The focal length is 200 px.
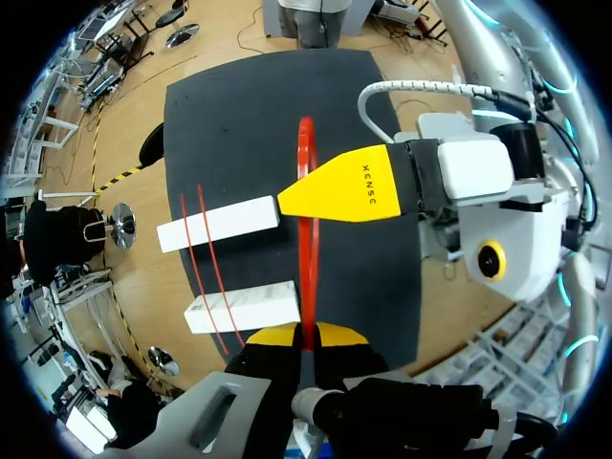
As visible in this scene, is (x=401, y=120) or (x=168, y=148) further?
(x=401, y=120)

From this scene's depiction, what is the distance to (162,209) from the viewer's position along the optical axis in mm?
1173

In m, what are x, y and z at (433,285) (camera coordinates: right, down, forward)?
(1.088, 0.433, 1.521)

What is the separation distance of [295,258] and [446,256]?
1129 mm

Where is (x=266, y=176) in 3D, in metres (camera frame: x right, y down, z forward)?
(-0.111, -0.150, 0.484)

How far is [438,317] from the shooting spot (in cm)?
158.7

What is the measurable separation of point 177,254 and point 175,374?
132.7 centimetres

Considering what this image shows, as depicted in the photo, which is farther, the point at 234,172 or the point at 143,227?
the point at 143,227

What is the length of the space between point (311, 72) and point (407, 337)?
922 millimetres

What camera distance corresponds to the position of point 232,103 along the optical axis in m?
0.44

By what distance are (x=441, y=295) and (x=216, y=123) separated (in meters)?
2.03

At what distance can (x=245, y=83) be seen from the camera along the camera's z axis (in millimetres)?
435

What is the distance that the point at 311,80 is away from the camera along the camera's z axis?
454 mm

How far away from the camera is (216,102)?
1.424 feet

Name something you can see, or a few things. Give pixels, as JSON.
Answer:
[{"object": "red tape", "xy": [307, 258]}]

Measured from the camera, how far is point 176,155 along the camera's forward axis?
1.448 ft

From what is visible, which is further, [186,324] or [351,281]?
[186,324]

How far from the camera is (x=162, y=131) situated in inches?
20.73
